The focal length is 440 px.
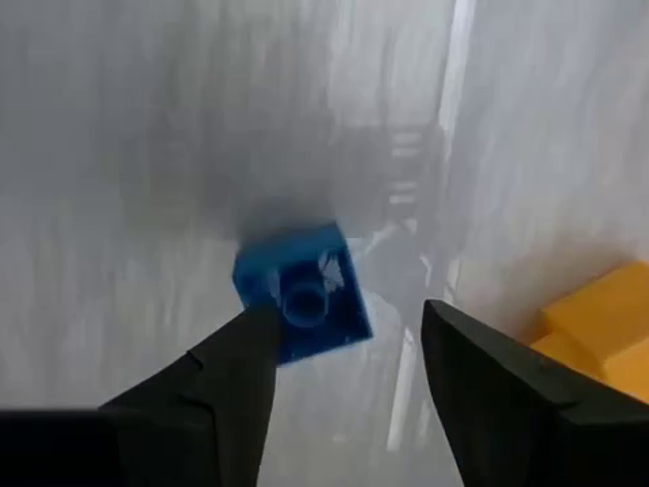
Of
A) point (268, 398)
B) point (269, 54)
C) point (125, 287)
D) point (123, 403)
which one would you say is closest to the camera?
point (123, 403)

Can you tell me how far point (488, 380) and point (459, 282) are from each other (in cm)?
7.8

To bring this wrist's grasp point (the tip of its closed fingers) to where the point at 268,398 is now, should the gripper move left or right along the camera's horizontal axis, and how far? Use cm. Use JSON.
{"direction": "left", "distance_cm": 2.0}

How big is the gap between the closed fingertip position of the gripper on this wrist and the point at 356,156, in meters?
0.052

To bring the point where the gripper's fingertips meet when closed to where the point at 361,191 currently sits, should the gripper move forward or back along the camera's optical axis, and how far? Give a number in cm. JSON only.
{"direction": "forward", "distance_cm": 2.9}

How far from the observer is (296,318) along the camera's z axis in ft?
0.404

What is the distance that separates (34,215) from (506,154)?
0.148 metres

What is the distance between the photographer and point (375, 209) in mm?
141

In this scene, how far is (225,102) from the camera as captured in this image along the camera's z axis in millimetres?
125

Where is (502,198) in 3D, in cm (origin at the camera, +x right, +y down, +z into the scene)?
(5.8, -1.5, 14.4)

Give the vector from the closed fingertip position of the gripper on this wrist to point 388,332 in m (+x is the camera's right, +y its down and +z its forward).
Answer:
(0.015, 0.013, 0.050)

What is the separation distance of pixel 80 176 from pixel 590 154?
15.9 cm

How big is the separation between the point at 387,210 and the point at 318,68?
48 mm

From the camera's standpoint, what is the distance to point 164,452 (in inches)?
1.69

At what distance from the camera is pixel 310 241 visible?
0.432 ft

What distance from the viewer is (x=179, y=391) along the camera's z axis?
0.060 meters

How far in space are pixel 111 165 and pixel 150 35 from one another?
0.126 ft

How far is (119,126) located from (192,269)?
1.92 inches

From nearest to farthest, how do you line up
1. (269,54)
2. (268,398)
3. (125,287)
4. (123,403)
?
1. (123,403)
2. (268,398)
3. (269,54)
4. (125,287)

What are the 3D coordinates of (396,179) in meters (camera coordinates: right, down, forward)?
(0.023, -0.020, 0.138)

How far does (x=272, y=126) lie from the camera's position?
0.129m

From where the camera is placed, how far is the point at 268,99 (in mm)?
126

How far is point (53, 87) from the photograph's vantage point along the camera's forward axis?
0.390ft

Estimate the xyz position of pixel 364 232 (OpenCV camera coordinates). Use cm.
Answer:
(1.3, -0.4, 14.4)

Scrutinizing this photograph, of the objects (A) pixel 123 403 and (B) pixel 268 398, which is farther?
(B) pixel 268 398

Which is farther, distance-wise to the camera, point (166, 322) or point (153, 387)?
point (166, 322)

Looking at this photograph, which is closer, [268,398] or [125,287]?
[268,398]
